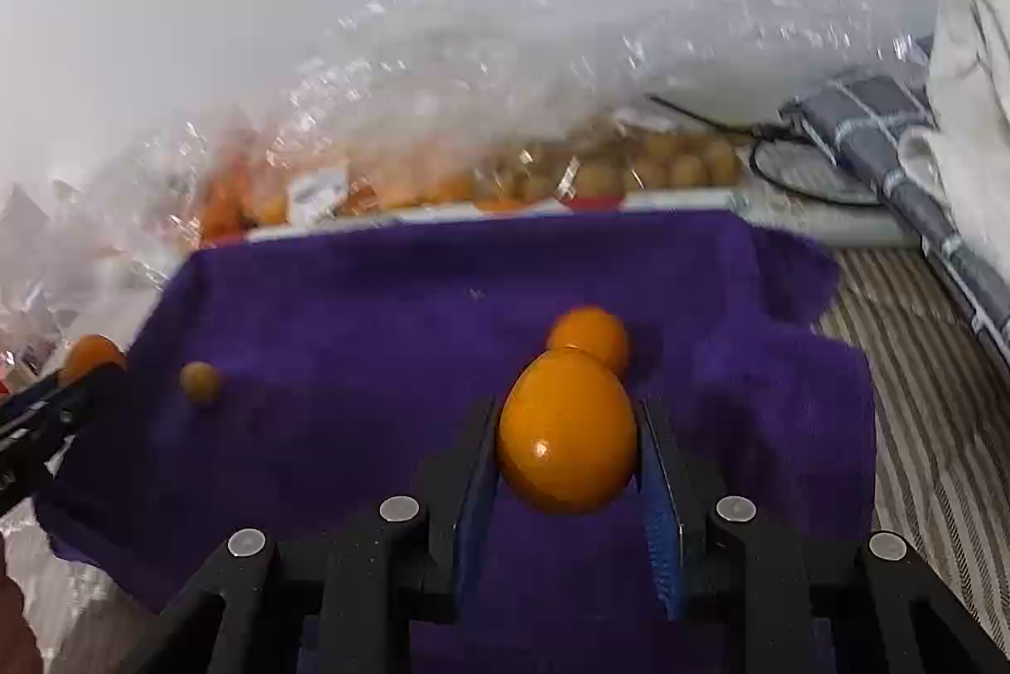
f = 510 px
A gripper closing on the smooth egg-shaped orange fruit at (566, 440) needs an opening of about 2.9 cm.
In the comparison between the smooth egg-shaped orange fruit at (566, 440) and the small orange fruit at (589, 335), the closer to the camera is the smooth egg-shaped orange fruit.
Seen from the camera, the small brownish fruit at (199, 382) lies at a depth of 20.7 cm.
